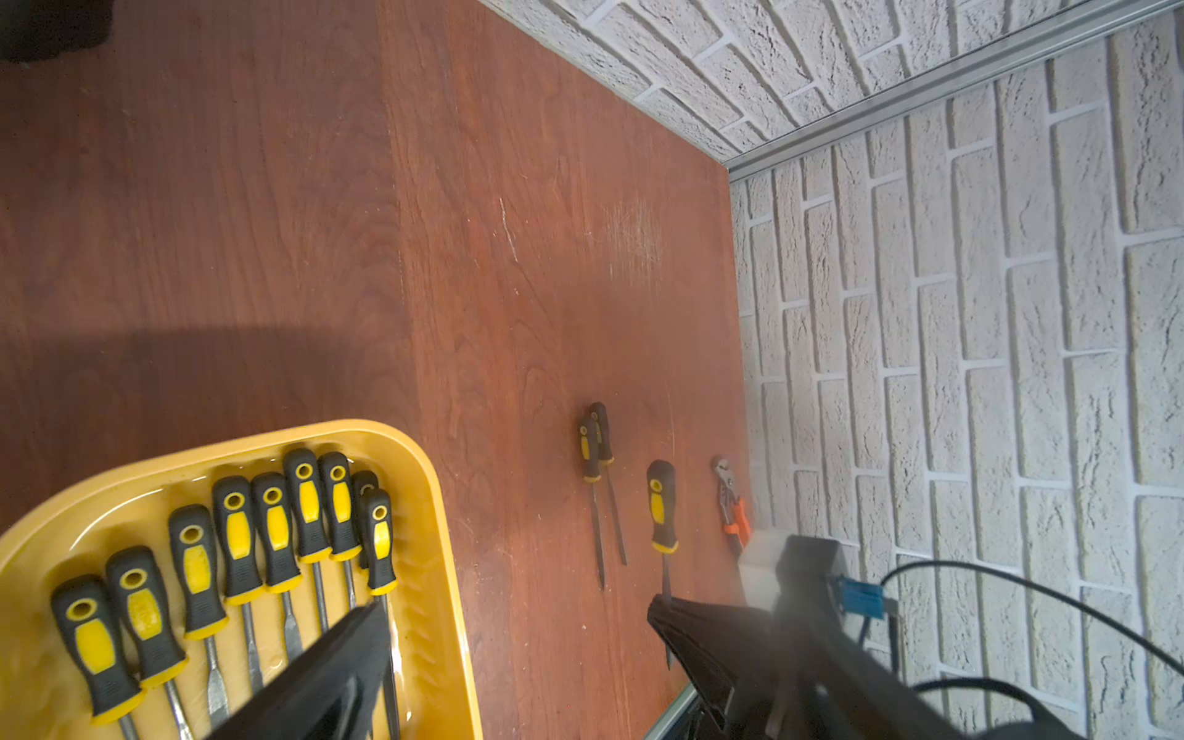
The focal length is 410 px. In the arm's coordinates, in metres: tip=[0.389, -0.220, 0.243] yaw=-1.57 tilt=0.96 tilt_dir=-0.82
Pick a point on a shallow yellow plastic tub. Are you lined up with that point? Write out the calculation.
Shallow yellow plastic tub: pixel (108, 515)
Where the gripper would land if lowered straight down: (320, 505)
Error right in the image ≈ -0.083 m
Error up in the image ≈ 0.004 m
Image right, in the arm's axes = (cos(yaw), sin(yaw)) = (cos(-1.57), sin(-1.57)) = (0.001, -1.000)
Image up, in the arm's axes = (-sin(yaw), cos(yaw)) = (1.000, 0.001)
Move = error right · image right + error up · image up = -0.083 · (0.001, -1.000) + 0.004 · (1.000, 0.001) = (0.004, 0.083) m
Goal = tip + move = (0.389, -0.220) + (0.004, 0.083) = (0.393, -0.137) m
Distance to move = √(0.004² + 0.083²) = 0.083 m
Lined up (within 0.02 m)? 0.083 ≥ 0.02, so no
